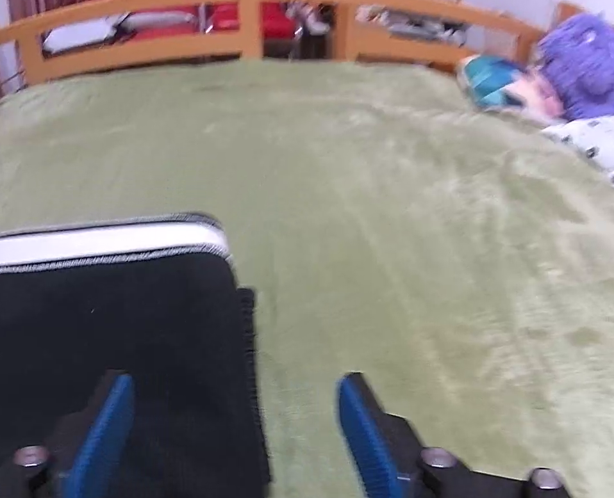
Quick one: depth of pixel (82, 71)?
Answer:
about 92.7 centimetres
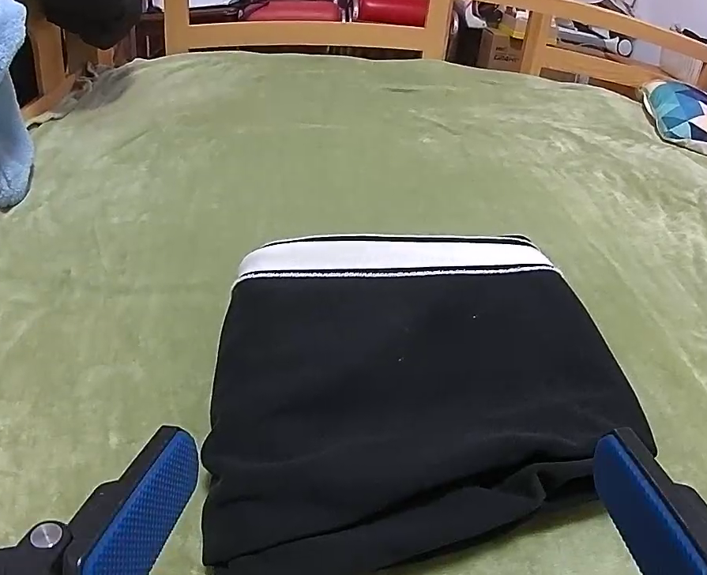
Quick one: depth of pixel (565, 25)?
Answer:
about 181.1 centimetres
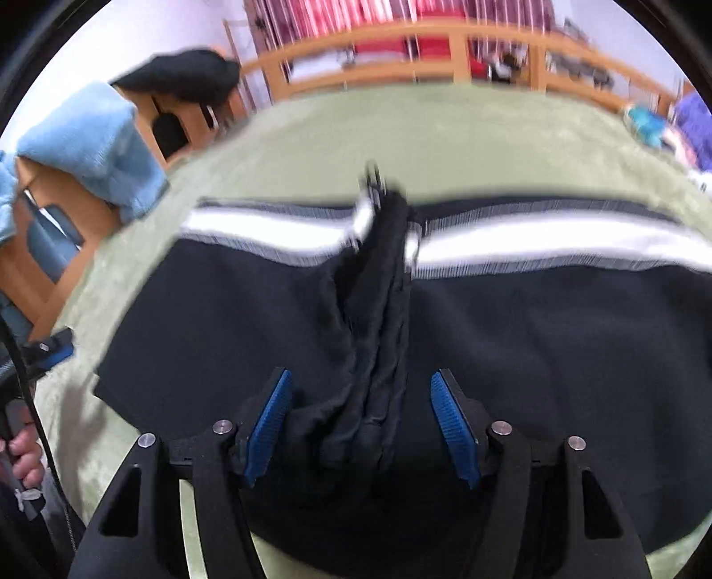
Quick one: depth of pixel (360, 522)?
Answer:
about 9.1 centimetres
